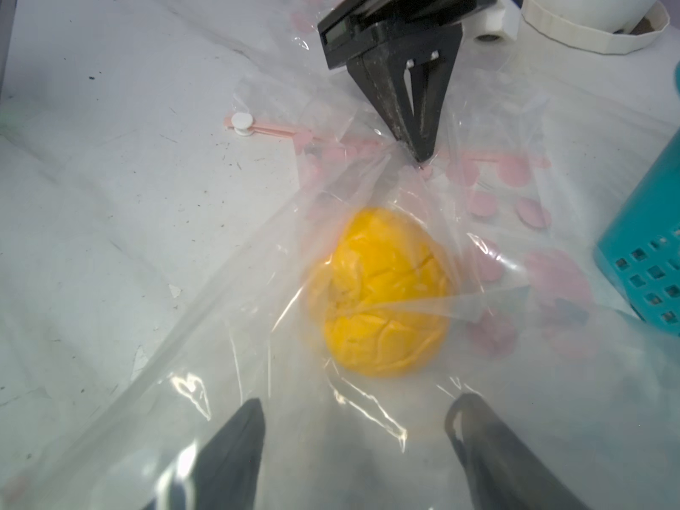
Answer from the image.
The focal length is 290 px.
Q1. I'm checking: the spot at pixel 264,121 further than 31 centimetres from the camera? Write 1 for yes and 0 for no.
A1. 0

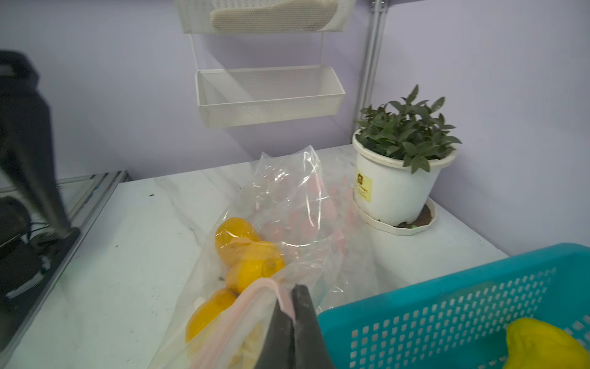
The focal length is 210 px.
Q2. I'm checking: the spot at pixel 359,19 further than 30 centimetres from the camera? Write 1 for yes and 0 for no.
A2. 1

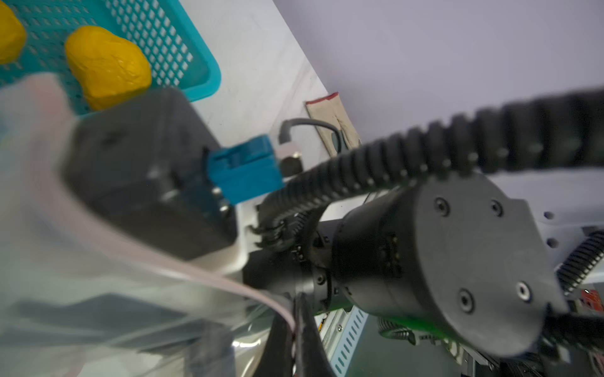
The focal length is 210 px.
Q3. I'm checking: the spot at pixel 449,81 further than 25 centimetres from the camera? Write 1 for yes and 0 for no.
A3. 1

